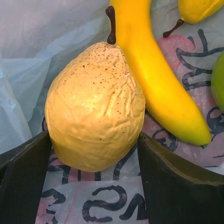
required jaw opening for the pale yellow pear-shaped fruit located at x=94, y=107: 0.062 meters.
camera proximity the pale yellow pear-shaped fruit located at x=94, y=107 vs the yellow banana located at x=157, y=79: The pale yellow pear-shaped fruit.
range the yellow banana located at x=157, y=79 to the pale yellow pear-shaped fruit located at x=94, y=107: 0.066 meters.
